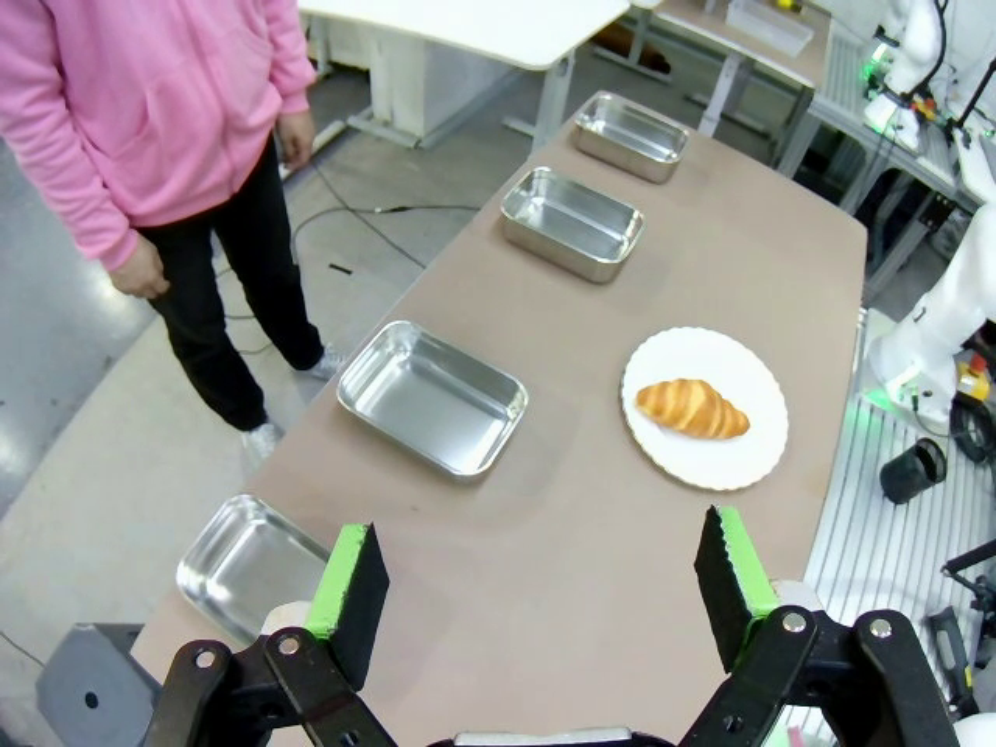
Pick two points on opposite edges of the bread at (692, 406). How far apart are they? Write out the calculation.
Actual span ≈ 6.6 cm
Edges: (689, 436), (695, 380)
Apparent span = √((695 − 689)² + (436 − 380)²) = 56 px
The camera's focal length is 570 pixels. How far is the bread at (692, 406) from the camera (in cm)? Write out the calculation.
Distance = focal length × actual span / apparent span = 570 × 6.6 / 56 = 67.2 cm
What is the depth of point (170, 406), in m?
1.562
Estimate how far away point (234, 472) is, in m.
1.492
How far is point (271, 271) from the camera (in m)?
1.165
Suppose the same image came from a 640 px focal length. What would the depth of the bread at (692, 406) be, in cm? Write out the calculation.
Distance = focal length × actual span / apparent span = 640 × 6.6 / 56 = 75.4 cm
